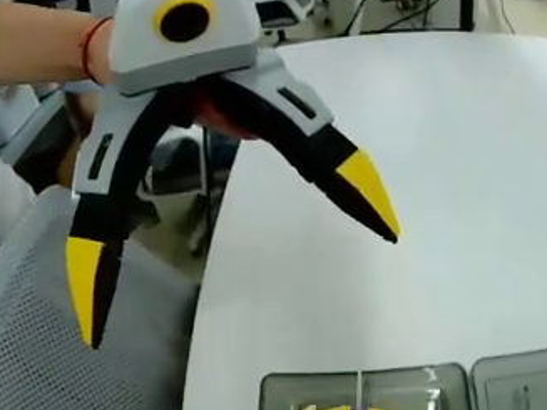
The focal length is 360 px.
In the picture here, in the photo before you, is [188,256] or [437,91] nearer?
[437,91]

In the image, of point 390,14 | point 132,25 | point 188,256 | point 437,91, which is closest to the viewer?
point 132,25

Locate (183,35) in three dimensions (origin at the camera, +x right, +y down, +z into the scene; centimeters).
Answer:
(-4.5, -7.7, 14.7)

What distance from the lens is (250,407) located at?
0.214 metres

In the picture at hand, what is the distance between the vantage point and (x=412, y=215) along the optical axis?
28.7 cm

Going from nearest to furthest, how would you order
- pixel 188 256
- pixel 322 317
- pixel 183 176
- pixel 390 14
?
pixel 322 317 < pixel 183 176 < pixel 188 256 < pixel 390 14

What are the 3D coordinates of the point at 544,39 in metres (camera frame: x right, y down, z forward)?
(0.512, -0.368, 0.505)

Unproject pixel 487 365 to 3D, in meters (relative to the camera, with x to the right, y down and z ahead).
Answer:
(0.114, 0.087, 0.152)

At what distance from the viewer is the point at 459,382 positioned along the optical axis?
15.2cm

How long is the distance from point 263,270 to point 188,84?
165 mm

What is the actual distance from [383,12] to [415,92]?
277.7cm

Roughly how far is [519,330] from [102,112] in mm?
295

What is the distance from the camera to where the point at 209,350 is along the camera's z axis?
0.254 m

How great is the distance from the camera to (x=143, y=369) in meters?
0.244

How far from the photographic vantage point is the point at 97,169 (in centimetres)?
15.8

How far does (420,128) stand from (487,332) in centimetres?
24.7

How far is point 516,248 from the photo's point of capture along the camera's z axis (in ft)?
0.767

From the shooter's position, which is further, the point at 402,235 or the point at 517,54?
the point at 517,54

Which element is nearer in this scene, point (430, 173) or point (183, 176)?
point (430, 173)

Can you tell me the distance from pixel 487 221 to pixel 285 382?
0.212 m

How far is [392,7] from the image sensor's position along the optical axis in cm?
266.3

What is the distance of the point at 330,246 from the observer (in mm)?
289

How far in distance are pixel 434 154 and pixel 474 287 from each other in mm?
159
